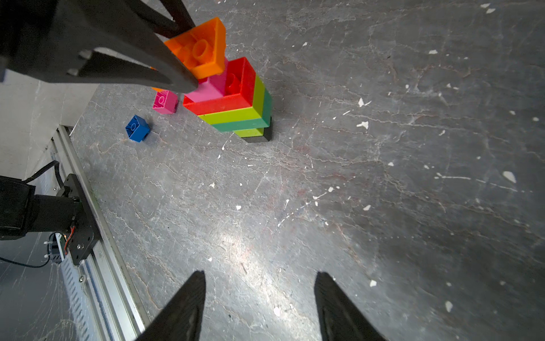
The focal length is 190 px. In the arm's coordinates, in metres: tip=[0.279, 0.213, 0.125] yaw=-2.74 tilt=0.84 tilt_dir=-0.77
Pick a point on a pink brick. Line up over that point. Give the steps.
Pink brick: pixel (165, 102)
Going straight down, the gripper lands at: (309, 255)
Error right in the picture ≈ -0.220 m
Error up in the picture ≈ 0.215 m
Picture right, in the arm's axes = (cos(yaw), sin(yaw)) = (cos(-2.74), sin(-2.74)) = (-0.920, -0.391)
Picture up, in the arm's axes = (-sin(yaw), cos(yaw)) = (0.391, -0.920)
Move = error right · picture right + error up · picture up = -0.220 · (-0.920, -0.391) + 0.215 · (0.391, -0.920) = (0.286, -0.112) m
Target = tip + move = (0.279, 0.213) + (0.286, -0.112) = (0.565, 0.101) m
Distance to move = √(0.286² + (-0.112)²) = 0.307 m
Lined up before moving (within 0.02 m)? 0.307 ≥ 0.02, so no
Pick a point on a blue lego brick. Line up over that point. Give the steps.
Blue lego brick: pixel (137, 128)
Going straight down, the gripper lands at: (309, 255)
Error right in the picture ≈ -0.286 m
Error up in the picture ≈ 0.184 m
Picture right, in the arm's axes = (cos(yaw), sin(yaw)) = (cos(-2.74), sin(-2.74)) = (-0.920, -0.391)
Picture up, in the arm's axes = (-sin(yaw), cos(yaw)) = (0.391, -0.920)
Move = error right · picture right + error up · picture up = -0.286 · (-0.920, -0.391) + 0.184 · (0.391, -0.920) = (0.335, -0.057) m
Target = tip + move = (0.279, 0.213) + (0.335, -0.057) = (0.614, 0.156) m
Distance to move = √(0.335² + (-0.057)²) = 0.340 m
Lined up before moving (within 0.02 m)? 0.340 ≥ 0.02, so no
